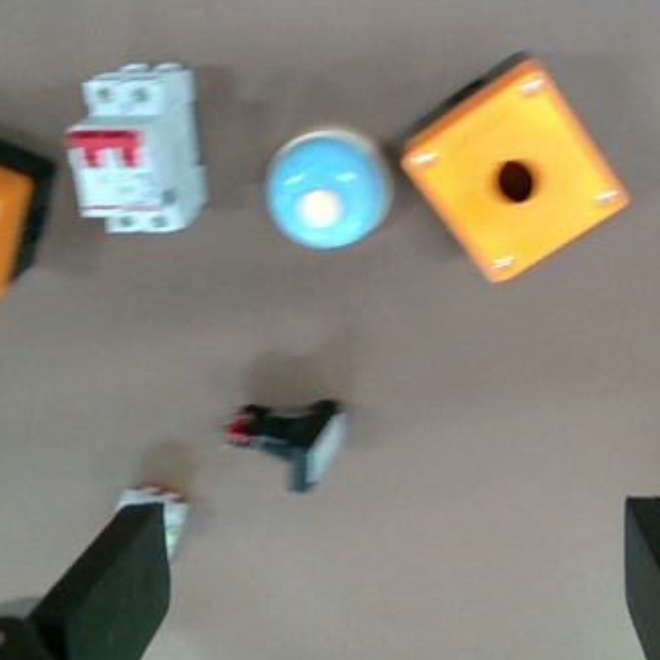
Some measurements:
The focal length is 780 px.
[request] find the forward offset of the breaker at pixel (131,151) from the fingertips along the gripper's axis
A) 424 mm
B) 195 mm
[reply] B)
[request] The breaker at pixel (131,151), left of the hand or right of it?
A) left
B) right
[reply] A)
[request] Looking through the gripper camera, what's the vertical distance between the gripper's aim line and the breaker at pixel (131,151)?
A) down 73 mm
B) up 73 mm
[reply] B)
